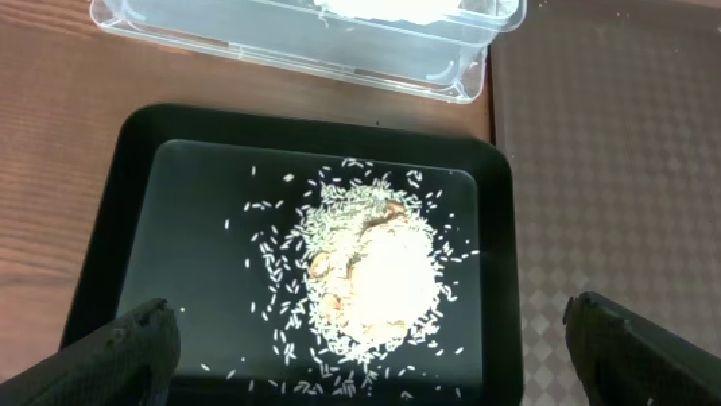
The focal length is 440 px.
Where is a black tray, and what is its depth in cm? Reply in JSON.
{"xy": [166, 252], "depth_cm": 29.9}
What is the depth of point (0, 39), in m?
0.335
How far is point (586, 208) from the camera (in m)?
0.360
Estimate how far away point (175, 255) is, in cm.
29.9
